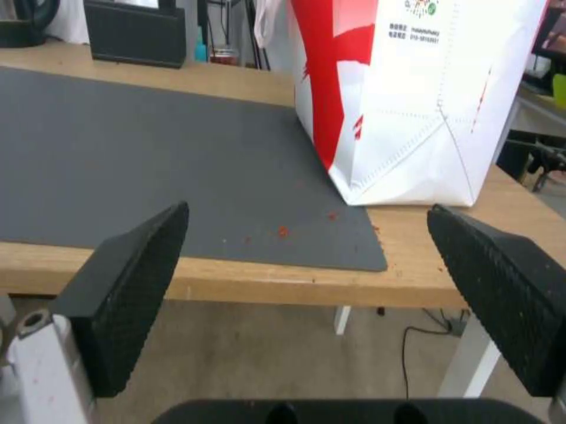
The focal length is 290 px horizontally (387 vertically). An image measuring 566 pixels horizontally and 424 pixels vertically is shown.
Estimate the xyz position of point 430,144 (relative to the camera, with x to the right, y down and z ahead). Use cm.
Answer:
(16.1, -5.6, 31.4)

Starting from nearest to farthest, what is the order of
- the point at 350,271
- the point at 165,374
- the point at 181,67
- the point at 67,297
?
1. the point at 67,297
2. the point at 350,271
3. the point at 181,67
4. the point at 165,374

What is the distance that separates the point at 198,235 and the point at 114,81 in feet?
1.403

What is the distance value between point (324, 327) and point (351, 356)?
5.57 inches

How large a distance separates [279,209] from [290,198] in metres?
0.026

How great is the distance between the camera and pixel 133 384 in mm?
949

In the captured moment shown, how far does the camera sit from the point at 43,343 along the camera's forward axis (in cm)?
6.0

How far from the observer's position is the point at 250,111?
52.0 cm

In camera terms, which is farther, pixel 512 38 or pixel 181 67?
pixel 181 67

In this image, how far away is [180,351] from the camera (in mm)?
1053

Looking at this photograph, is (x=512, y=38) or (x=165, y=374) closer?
(x=512, y=38)

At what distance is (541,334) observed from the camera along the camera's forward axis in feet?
0.229

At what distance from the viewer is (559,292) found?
0.070 metres

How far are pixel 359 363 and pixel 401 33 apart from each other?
42.47 inches

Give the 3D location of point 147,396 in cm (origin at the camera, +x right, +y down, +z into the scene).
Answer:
(-45.8, 46.0, 93.1)

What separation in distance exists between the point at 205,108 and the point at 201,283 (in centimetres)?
33.9

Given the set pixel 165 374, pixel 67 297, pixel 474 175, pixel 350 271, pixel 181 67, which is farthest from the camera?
pixel 165 374

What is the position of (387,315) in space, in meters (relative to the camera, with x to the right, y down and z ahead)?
(0.488, 0.375, 1.354)

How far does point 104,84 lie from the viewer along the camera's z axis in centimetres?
52.0

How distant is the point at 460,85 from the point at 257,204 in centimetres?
23.6

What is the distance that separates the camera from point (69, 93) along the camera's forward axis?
18.37 inches

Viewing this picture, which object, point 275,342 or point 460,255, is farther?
point 275,342

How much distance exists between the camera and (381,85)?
0.291 m
